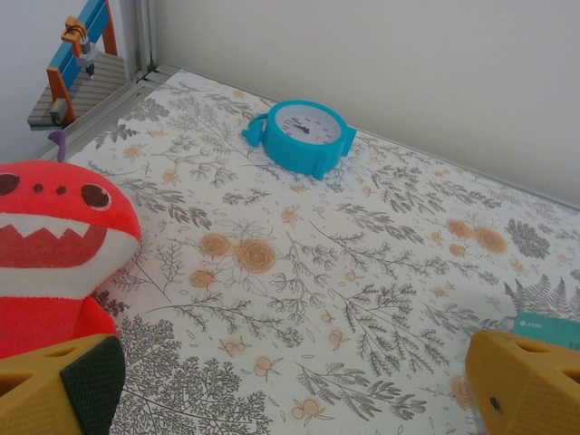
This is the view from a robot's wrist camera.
If the camera faces along -z, as in OpenGL, which would have the larger z coordinate, the teal card at (556, 331) or the blue alarm clock? Return JSON.

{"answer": "the teal card"}

If the teal card at (556, 331) slides left in the image, does the sideways gap between it and the red plush get smaller? Return JSON.

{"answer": "yes"}

On a mirror-reversed display of this view, which side of the red plush would the teal card at (556, 331) show up on, right or left? Return JSON.

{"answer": "left"}

